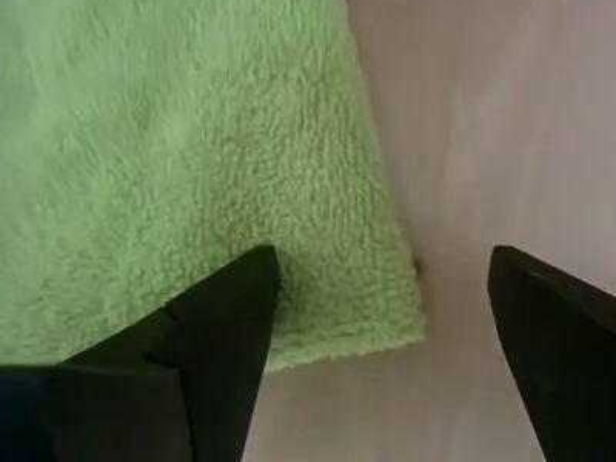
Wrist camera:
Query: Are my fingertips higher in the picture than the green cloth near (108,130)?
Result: No.
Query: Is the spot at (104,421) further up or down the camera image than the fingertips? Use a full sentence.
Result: In the camera image, the spot at (104,421) appears further down.
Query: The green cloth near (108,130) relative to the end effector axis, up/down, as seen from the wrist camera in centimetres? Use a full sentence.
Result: Looking through the wrist camera, the vertical separation between the gripper's forward line and the green cloth is 2.7 centimeters up.
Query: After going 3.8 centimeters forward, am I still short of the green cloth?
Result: No.
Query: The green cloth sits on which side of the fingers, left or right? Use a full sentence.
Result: Aligning the TCP with the green cloth requires a shift to the left.
